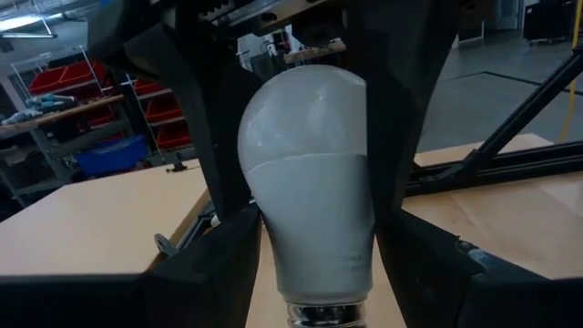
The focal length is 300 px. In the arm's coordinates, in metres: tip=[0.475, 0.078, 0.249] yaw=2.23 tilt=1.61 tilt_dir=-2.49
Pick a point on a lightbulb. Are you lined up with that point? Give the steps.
Lightbulb: at (305, 182)
Where the gripper would land if it went straight down: (320, 217)
Offset right in the image ≈ -0.002 m
Offset up in the image ≈ -0.019 m, ignoring height (the point only appears above the landing spot because of the viewpoint)
Image right, in the arm's axes = (cos(yaw), sin(yaw)) = (cos(2.23), sin(2.23)) = (-0.612, 0.790)
Image up, in the arm's axes = (-sin(yaw), cos(yaw)) = (-0.790, -0.612)
Move = offset right × image right + offset up × image up = -0.002 × (-0.612, 0.790) + (-0.019) × (-0.790, -0.612) = (0.016, 0.010) m
Goal = tip + move = (0.475, 0.078) + (0.016, 0.010) = (0.491, 0.088) m
Distance to move = √(0.016² + 0.010²) = 0.019 m
Lined up (within 0.02 m)? 0.019 < 0.02, so yes
